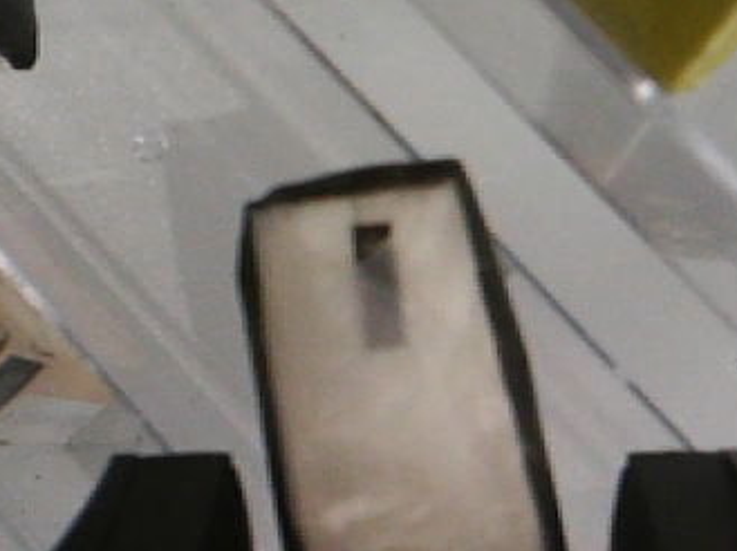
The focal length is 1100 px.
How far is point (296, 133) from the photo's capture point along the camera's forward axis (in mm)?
260

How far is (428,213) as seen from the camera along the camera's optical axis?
10.3cm

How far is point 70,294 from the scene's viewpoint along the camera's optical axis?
25.2 cm

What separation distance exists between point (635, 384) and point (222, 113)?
115mm

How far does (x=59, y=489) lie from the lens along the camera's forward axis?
249 millimetres

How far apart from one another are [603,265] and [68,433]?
0.412 feet

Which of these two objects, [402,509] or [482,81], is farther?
[482,81]

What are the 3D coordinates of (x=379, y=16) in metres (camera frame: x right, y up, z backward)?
(0.003, 0.063, -0.266)

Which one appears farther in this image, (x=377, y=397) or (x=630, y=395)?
(x=630, y=395)

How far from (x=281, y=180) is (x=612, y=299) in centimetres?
8.3

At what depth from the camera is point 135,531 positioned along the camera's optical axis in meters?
0.101

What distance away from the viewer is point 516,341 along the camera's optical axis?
0.104 m

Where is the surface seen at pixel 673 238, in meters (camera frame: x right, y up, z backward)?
(0.072, 0.009, -0.260)

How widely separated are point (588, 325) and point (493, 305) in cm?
15.9

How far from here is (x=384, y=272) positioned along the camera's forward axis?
0.334ft

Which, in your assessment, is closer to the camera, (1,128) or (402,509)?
(402,509)

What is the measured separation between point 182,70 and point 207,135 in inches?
0.67

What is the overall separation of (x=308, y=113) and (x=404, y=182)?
0.161m

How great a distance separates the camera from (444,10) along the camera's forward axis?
26.7cm

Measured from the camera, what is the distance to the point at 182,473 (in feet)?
0.364

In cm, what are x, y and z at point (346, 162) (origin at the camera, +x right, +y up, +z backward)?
(-0.5, 2.7, -25.8)
